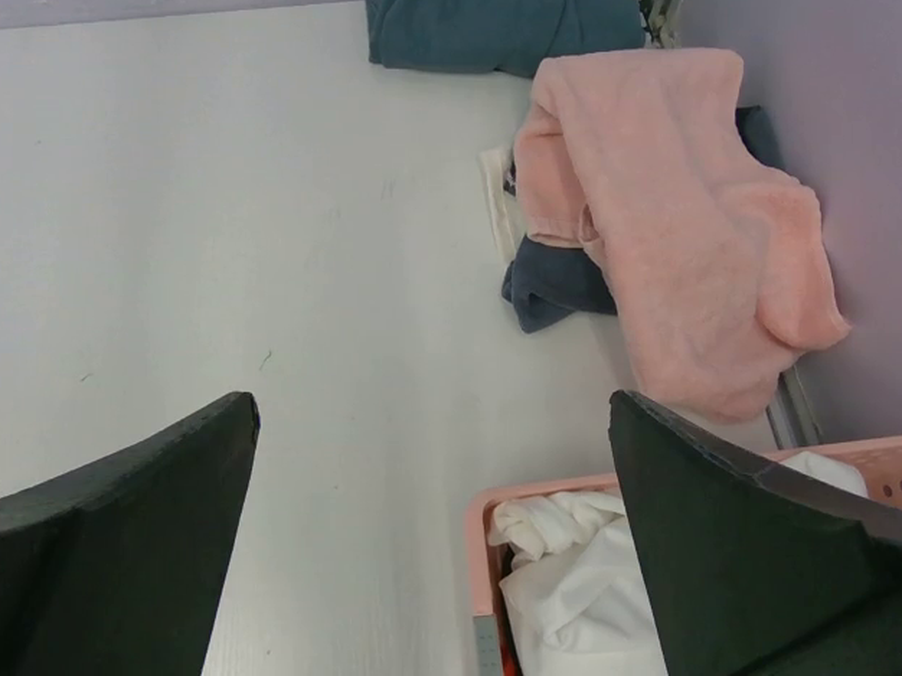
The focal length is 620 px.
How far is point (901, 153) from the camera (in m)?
0.390
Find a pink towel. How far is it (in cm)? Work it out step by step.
Pixel: (644, 186)
Edges: (585, 55), (770, 396)
Span in the image = √((770 - 585)² + (396 - 55)²) = 388 px
True span ≈ 29.3 cm
Distance from the camera = focal length · true span / span in the image = 620 · 29.3 / 388 = 46.8 cm
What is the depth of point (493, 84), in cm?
58.6
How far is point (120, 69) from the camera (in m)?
0.597
